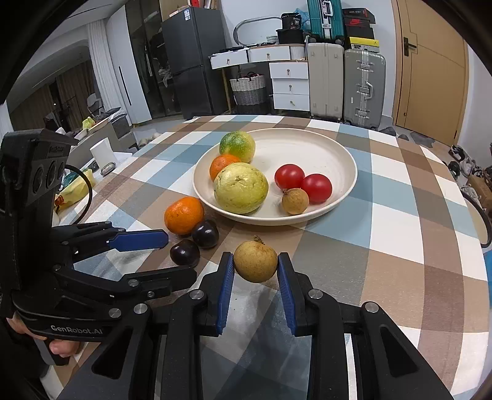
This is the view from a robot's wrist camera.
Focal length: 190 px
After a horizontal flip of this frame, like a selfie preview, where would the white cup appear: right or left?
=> Right
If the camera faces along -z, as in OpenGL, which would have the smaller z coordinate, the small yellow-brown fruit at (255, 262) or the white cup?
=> The white cup
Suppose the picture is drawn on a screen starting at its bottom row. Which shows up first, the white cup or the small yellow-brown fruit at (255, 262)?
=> The small yellow-brown fruit
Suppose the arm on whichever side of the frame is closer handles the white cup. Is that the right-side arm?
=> No
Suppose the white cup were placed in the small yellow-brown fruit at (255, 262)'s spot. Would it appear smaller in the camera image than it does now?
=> No
